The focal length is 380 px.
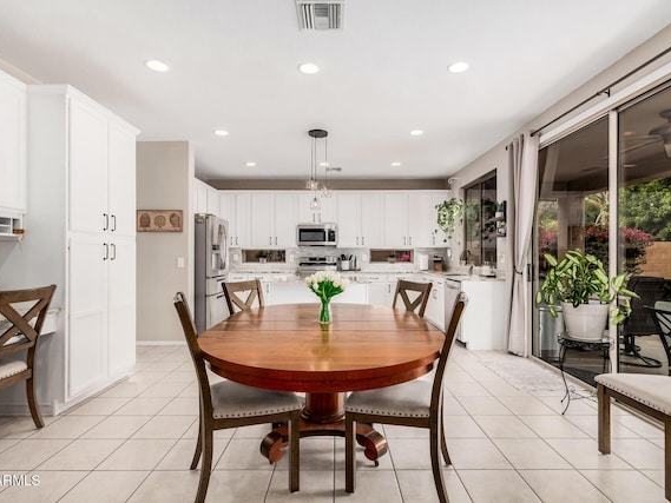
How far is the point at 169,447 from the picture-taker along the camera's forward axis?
7.59 feet

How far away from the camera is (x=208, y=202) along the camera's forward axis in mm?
6123

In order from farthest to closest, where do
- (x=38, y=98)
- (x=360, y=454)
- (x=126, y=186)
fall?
1. (x=126, y=186)
2. (x=38, y=98)
3. (x=360, y=454)

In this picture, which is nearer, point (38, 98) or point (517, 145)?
point (38, 98)

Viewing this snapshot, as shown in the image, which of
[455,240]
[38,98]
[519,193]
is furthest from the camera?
[455,240]

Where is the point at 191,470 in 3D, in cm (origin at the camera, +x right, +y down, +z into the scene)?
(-79, 120, 206)

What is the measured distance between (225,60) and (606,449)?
3.60 metres

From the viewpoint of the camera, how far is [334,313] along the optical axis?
2715mm

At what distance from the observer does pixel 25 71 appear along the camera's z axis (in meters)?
3.04

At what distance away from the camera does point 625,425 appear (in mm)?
2603

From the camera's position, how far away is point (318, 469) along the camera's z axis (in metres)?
2.06

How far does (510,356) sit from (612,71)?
2954 millimetres

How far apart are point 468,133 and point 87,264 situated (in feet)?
13.7

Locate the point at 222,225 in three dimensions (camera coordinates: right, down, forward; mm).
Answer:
(-1647, -377, 5476)

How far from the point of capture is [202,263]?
5015 mm

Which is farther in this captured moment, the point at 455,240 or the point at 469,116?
the point at 455,240

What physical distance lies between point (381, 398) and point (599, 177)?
9.29ft

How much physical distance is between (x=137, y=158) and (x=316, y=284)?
3805 millimetres

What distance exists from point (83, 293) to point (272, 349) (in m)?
2.00

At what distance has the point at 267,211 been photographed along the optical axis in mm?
6931

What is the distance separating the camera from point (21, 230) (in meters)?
2.65

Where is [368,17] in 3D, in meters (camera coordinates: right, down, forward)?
(0.20, -1.43, 2.30)

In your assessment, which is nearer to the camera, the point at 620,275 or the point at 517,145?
the point at 620,275
